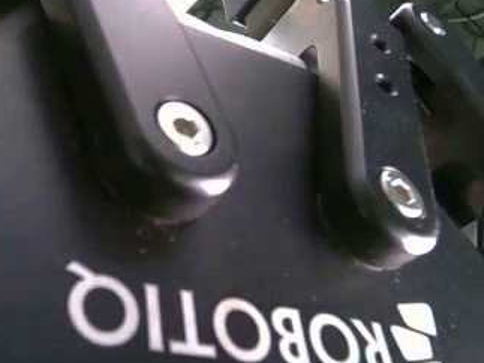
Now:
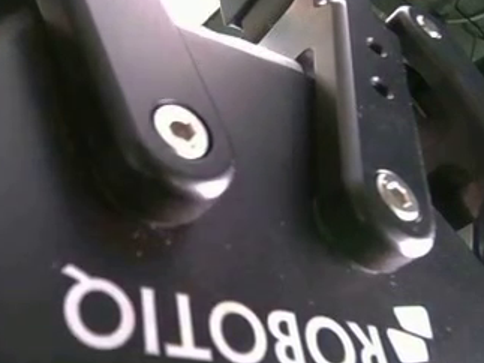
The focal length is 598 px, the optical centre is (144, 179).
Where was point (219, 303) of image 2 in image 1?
moved
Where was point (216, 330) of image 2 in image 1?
moved
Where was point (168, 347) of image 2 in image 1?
moved
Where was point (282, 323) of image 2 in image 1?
moved
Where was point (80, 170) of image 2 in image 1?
moved
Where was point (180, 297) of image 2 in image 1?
moved
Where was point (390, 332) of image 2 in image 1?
moved
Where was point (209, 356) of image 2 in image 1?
moved
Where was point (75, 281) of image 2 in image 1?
moved
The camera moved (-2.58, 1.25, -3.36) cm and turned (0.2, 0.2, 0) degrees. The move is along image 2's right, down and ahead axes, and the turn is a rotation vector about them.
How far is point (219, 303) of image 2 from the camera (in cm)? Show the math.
Same point in image 1: it moved, so can't triangulate
Depth ≈ 7.4 cm
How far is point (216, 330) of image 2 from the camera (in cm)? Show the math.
Same point in image 1: it moved, so can't triangulate
Depth ≈ 7.2 cm
